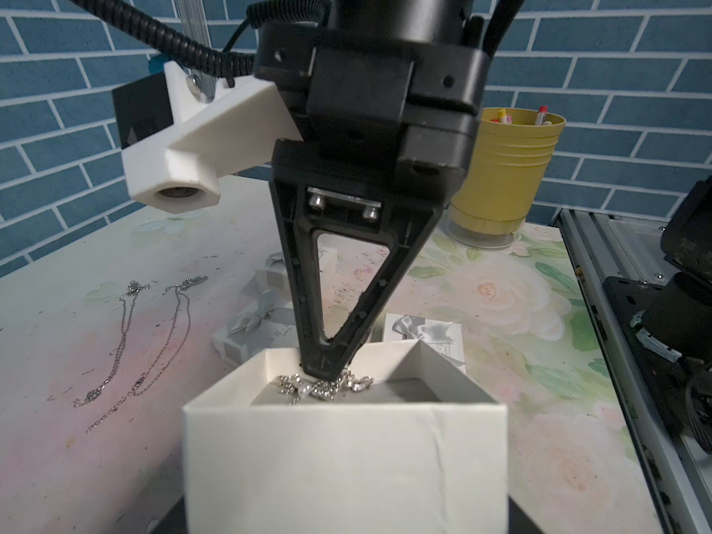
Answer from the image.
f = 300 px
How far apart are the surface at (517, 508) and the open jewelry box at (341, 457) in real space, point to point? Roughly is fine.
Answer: 42 mm
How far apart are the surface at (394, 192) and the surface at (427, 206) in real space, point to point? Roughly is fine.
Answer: 11 mm
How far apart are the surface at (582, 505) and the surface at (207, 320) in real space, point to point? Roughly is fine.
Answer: 350 mm
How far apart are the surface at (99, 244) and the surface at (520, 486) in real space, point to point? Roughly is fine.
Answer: 568 mm
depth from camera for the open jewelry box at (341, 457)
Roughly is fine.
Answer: 53 mm
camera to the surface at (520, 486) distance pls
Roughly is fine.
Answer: 206 mm
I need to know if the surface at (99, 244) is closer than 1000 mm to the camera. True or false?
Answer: true
